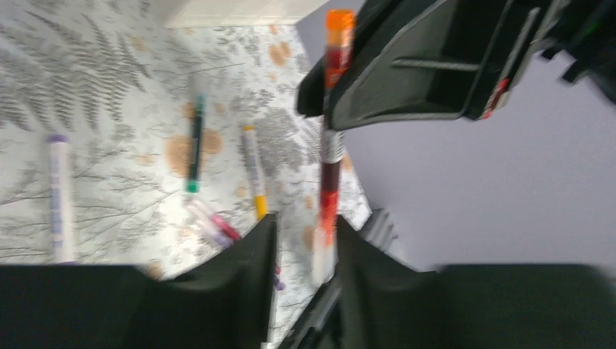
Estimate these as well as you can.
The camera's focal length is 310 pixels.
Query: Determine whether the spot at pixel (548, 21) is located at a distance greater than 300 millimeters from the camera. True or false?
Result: false
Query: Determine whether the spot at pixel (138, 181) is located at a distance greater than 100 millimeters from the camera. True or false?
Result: true
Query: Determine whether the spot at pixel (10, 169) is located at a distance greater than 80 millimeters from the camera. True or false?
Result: true
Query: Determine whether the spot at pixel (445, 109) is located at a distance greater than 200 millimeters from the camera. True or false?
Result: false
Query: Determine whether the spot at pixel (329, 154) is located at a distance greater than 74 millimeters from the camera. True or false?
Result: true
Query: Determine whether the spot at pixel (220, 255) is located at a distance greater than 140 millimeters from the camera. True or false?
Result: false
